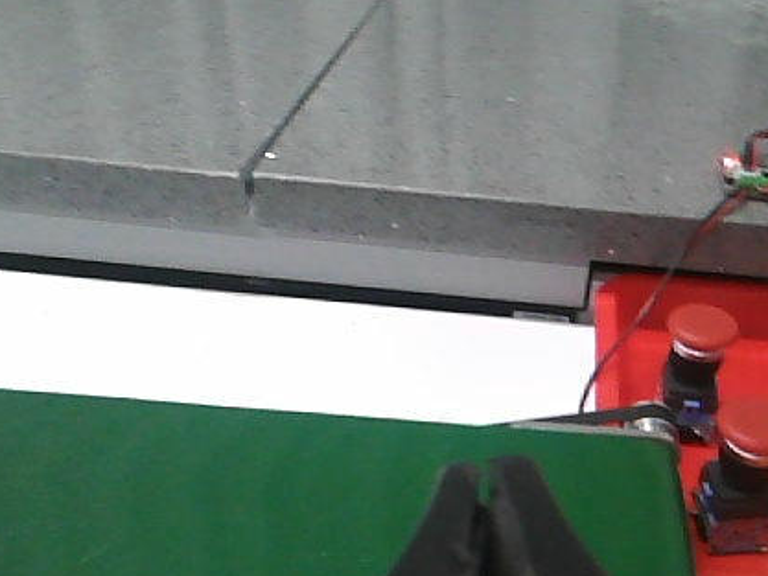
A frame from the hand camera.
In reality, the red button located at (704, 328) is 3.6 centimeters wide.
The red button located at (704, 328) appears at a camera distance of 47.9 centimeters.
